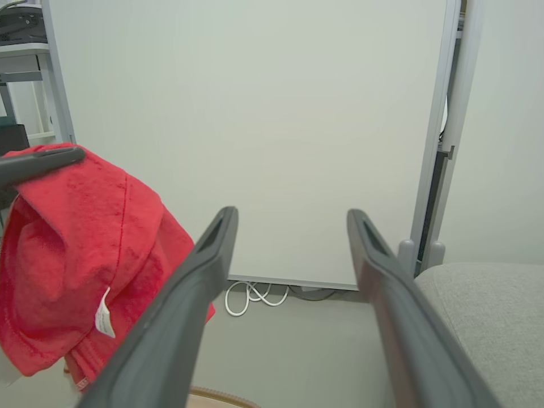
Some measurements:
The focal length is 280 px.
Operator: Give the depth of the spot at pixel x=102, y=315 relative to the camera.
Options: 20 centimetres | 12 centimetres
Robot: 20 centimetres
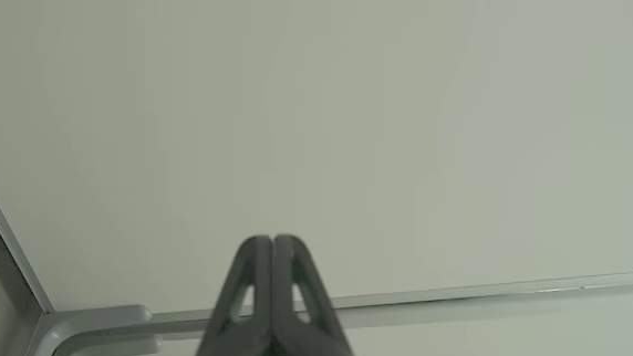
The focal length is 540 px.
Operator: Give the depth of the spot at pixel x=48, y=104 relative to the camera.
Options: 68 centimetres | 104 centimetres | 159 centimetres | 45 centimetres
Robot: 68 centimetres
